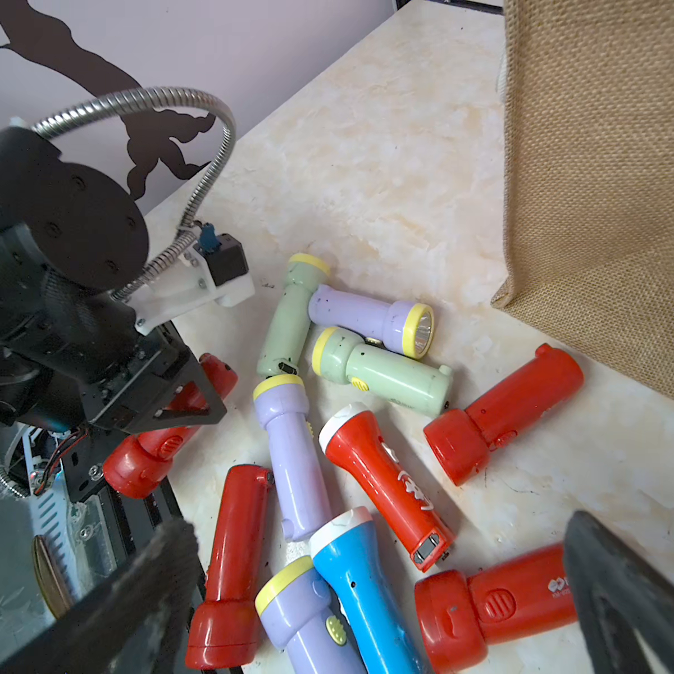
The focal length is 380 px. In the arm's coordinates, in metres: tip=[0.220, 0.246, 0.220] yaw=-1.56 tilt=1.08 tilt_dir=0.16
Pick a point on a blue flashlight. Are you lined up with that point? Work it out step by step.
Blue flashlight: at (343, 543)
Where the gripper would land, going straight down: (455, 575)
Error right in the picture ≈ -0.071 m
Error up in the picture ≈ 0.017 m
Picture right, in the arm's axes = (cos(yaw), sin(yaw)) = (cos(-1.56), sin(-1.56)) = (0.011, -1.000)
Picture up, in the arm's axes = (-sin(yaw), cos(yaw)) = (1.000, 0.011)
Move = error right × picture right + error up × picture up = -0.071 × (0.011, -1.000) + 0.017 × (1.000, 0.011) = (0.016, 0.071) m
Goal = tip + move = (0.220, 0.246) + (0.016, 0.071) = (0.236, 0.317) m
Distance to move = √(0.016² + 0.071²) = 0.073 m
Lined up (within 0.02 m)? 0.073 ≥ 0.02, so no
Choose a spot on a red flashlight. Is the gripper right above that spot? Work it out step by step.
Red flashlight: at (467, 433)
Where the gripper would land, going straight down: (455, 575)
Error right in the picture ≈ 0.018 m
Error up in the picture ≈ 0.078 m
Picture right, in the arm's axes = (cos(yaw), sin(yaw)) = (cos(-1.56), sin(-1.56)) = (0.011, -1.000)
Picture up, in the arm's axes = (-sin(yaw), cos(yaw)) = (1.000, 0.011)
Move = error right × picture right + error up × picture up = 0.018 × (0.011, -1.000) + 0.078 × (1.000, 0.011) = (0.078, -0.017) m
Goal = tip + move = (0.220, 0.246) + (0.078, -0.017) = (0.298, 0.229) m
Distance to move = √(0.078² + (-0.017)²) = 0.080 m
Lined up (within 0.02 m)? 0.080 ≥ 0.02, so no
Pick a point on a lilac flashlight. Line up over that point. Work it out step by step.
Lilac flashlight: at (399, 324)
Where the gripper would land, going straight down: (455, 575)
Error right in the picture ≈ -0.027 m
Error up in the picture ≈ 0.168 m
Picture right, in the arm's axes = (cos(yaw), sin(yaw)) = (cos(-1.56), sin(-1.56)) = (0.011, -1.000)
Picture up, in the arm's axes = (-sin(yaw), cos(yaw)) = (1.000, 0.011)
Move = error right × picture right + error up × picture up = -0.027 × (0.011, -1.000) + 0.168 × (1.000, 0.011) = (0.168, 0.029) m
Goal = tip + move = (0.220, 0.246) + (0.168, 0.029) = (0.388, 0.275) m
Distance to move = √(0.168² + 0.029²) = 0.170 m
Lined up before moving (within 0.02 m)? 0.170 ≥ 0.02, so no
